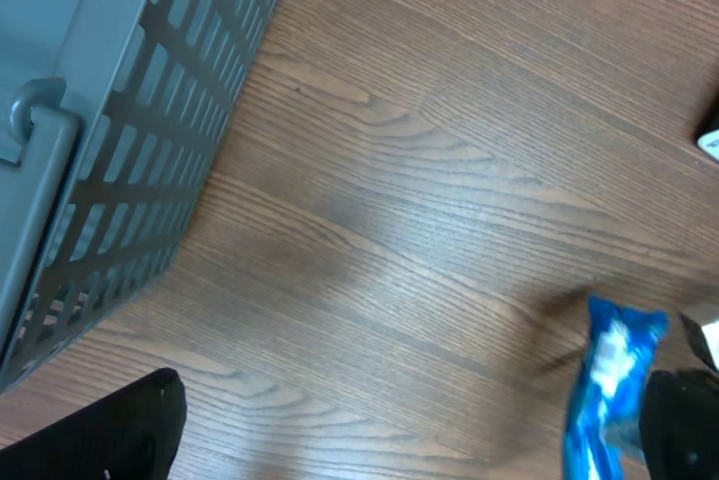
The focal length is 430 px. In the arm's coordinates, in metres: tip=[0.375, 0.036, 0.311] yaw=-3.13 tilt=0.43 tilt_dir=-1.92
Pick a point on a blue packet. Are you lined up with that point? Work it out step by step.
Blue packet: at (627, 331)
Spot straight below the gripper: (351, 257)
Offset right in the image ~ 0.201 m
Offset up in the image ~ -0.043 m
Image right, in the arm's axes = (cos(yaw), sin(yaw)) = (cos(-3.13), sin(-3.13)) = (-1.000, -0.012)
Image up, in the arm's axes = (-sin(yaw), cos(yaw)) = (0.012, -1.000)
Move = offset right * image right + offset up * image up = 0.201 * (-1.000, -0.012) + (-0.043) * (0.012, -1.000) = (-0.202, 0.041) m
Goal = tip + move = (0.375, 0.036) + (-0.202, 0.041) = (0.173, 0.077) m
Length of the move = sqrt((-0.202)**2 + 0.041**2) = 0.206 m
Lined up (within 0.02 m)? 0.206 >= 0.02, so no
